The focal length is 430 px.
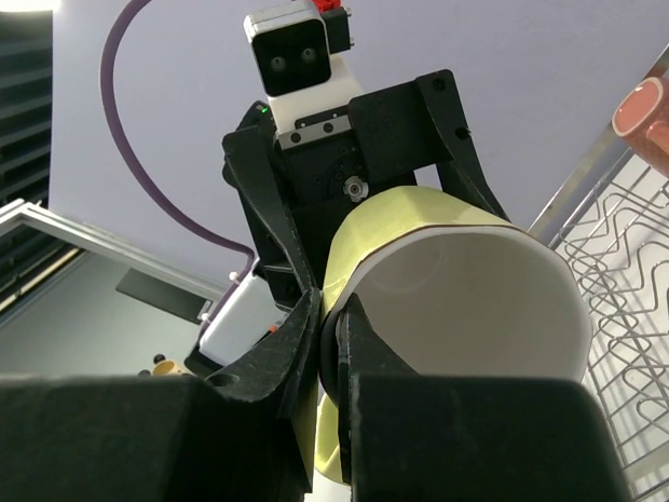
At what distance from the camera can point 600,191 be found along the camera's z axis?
57.5cm

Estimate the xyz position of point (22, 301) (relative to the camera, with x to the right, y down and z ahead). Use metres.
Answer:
(-2.210, 0.359, 3.038)

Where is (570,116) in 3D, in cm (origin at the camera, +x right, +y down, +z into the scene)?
(33.0, -18.9, 57.6)

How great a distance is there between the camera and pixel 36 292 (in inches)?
122.12

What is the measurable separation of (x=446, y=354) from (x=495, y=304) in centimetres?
3.0

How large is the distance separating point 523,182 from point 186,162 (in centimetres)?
56.2

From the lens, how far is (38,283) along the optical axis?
312.3 cm

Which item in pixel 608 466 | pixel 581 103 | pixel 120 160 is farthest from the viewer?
pixel 120 160

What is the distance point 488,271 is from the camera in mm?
169

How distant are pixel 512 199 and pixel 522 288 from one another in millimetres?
555

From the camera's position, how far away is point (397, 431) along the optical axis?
0.102 ft

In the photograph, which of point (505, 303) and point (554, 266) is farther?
point (505, 303)

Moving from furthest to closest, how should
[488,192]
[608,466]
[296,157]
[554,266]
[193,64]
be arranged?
[193,64] > [296,157] > [488,192] > [554,266] > [608,466]

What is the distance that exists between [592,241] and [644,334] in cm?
17.5

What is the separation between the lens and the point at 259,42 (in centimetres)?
22.1

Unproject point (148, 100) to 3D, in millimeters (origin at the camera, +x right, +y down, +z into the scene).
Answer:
(-304, -245, 695)

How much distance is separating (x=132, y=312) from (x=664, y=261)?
10.756ft

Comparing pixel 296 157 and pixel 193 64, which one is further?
pixel 193 64

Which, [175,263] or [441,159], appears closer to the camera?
[441,159]

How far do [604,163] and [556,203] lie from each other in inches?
5.98

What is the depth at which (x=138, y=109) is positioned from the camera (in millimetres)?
707

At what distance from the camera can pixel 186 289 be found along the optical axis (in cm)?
87.6

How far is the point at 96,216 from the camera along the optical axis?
0.851 metres
